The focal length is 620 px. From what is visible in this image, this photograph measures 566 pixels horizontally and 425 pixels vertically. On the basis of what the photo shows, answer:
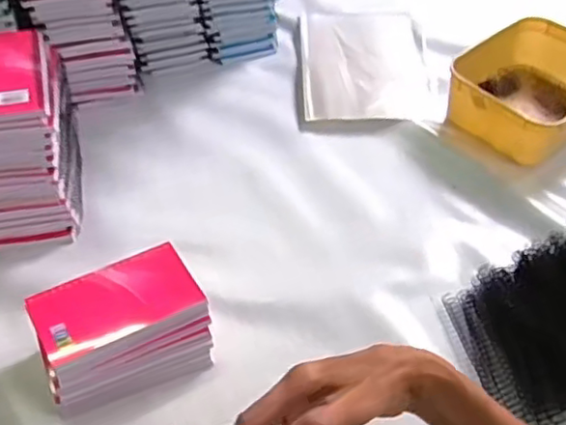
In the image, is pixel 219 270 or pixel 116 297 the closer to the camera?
pixel 116 297

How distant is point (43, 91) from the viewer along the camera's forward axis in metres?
0.605

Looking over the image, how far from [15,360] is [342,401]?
1.150 feet

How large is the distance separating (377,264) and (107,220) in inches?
11.44

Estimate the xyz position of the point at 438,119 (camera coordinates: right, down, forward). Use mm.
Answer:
(200, -113, 799)

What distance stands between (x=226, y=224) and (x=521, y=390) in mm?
345

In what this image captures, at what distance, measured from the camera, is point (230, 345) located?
559 mm

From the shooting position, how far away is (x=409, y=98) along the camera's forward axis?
82.9cm

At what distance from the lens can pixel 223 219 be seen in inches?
26.85

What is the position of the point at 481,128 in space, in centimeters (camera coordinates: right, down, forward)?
(23.9, -9.5, 74.2)

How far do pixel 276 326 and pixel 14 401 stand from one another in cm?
23.5

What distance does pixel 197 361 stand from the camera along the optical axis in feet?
1.771

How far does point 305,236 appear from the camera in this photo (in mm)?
658

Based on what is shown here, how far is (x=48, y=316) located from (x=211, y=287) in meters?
0.153

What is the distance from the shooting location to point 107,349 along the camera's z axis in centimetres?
51.0

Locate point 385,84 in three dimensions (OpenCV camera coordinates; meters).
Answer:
(0.141, -0.165, 0.854)

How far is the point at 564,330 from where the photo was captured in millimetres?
511

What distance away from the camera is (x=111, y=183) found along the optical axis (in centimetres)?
72.2

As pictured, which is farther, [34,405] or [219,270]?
[219,270]

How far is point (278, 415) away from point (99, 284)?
236mm
